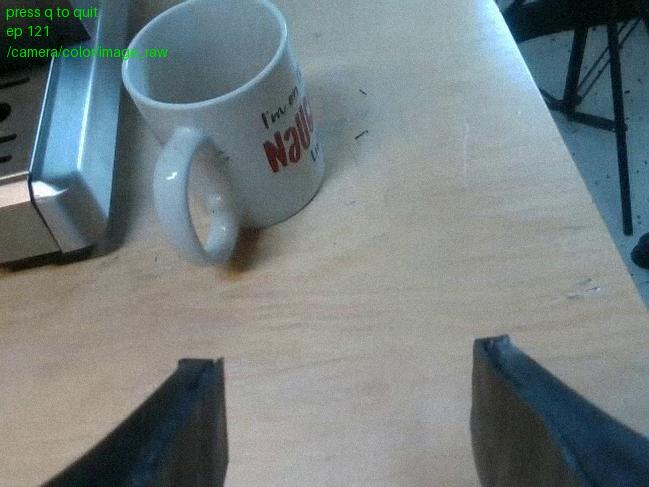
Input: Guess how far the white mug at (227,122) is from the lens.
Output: Roughly 28.4 cm.
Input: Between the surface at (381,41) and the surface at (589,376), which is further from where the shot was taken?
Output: The surface at (381,41).
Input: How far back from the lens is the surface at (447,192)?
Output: Roughly 34.3 cm.
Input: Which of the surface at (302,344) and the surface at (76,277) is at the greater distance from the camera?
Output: The surface at (76,277).
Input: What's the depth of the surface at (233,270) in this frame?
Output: Roughly 33.9 cm.
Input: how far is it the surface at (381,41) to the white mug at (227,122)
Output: Roughly 18.3 cm.
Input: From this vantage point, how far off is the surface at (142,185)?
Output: Roughly 38.7 cm.
